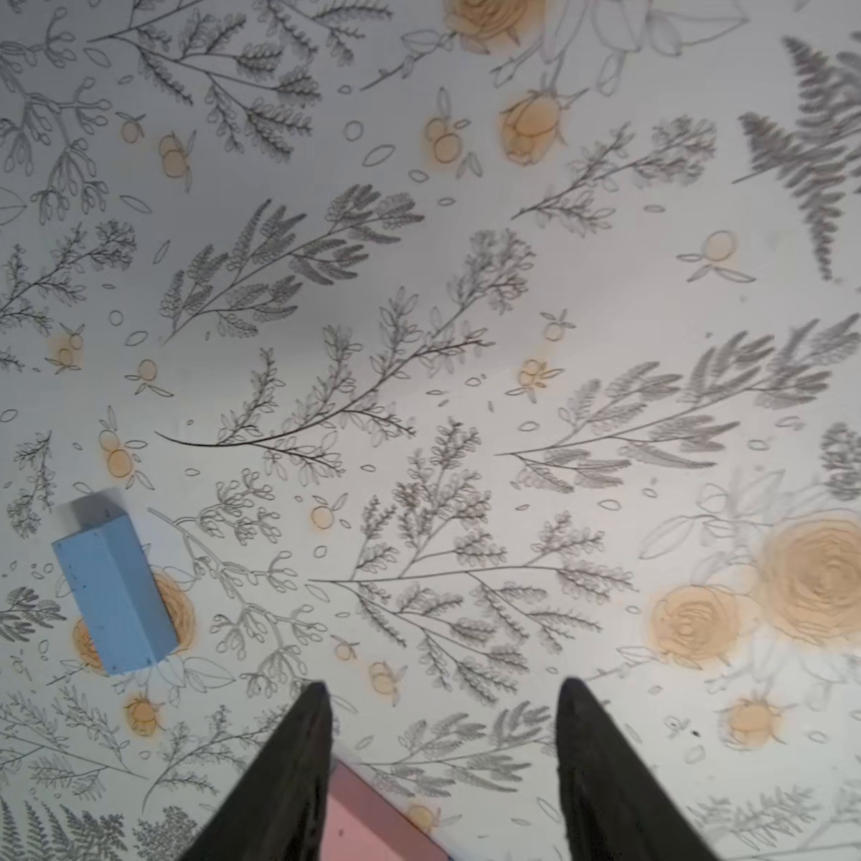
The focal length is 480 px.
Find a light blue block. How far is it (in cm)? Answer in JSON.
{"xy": [102, 557], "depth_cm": 20.0}
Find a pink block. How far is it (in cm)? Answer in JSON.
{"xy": [369, 832], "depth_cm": 19.7}
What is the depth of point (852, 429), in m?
0.145
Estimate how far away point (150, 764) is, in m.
0.239
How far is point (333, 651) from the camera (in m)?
0.201
